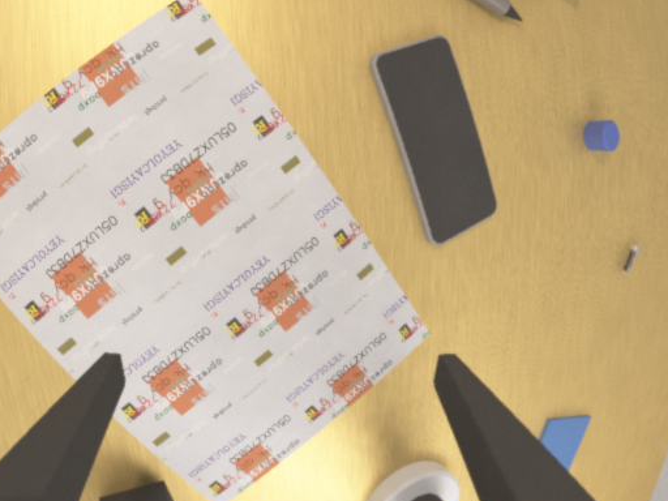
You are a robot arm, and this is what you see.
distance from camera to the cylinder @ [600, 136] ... 38.8 cm
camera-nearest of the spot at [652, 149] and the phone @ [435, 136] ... The phone @ [435, 136]
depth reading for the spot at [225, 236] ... 29.5 cm
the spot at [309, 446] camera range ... 34.9 cm
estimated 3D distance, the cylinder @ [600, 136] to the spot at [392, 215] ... 22.1 cm
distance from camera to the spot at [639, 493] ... 62.8 cm
